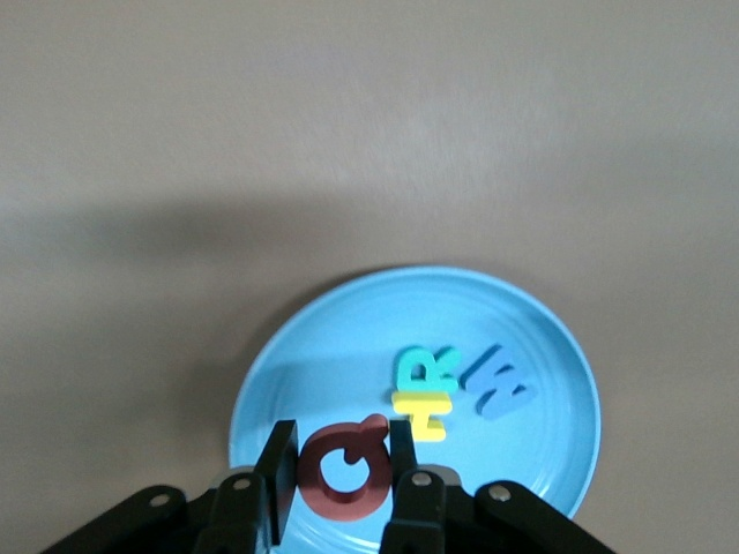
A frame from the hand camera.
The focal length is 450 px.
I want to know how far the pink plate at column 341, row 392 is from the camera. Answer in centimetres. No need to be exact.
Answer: not in the image
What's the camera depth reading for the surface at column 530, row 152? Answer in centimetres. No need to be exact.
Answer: 24 cm
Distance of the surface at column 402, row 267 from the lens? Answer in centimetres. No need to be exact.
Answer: 24 cm
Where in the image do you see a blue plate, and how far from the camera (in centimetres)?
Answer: column 346, row 335, 23 cm
